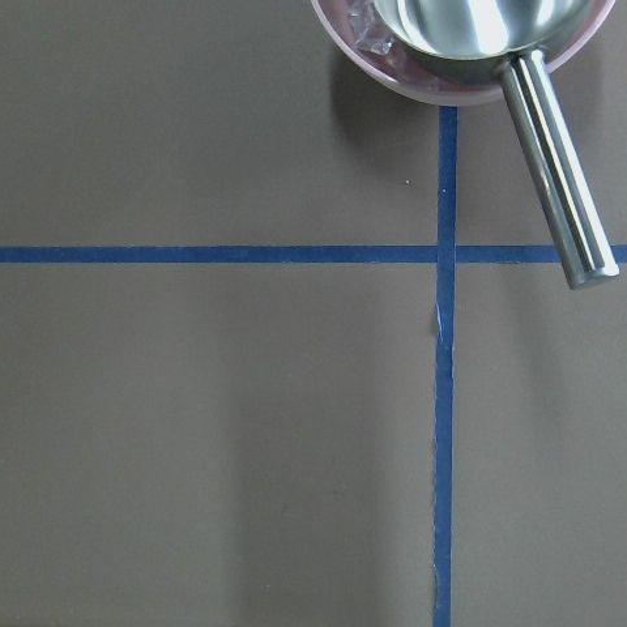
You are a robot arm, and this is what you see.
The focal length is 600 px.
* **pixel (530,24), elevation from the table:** 8.5 cm
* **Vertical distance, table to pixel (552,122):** 10.5 cm
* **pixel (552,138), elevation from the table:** 10.5 cm
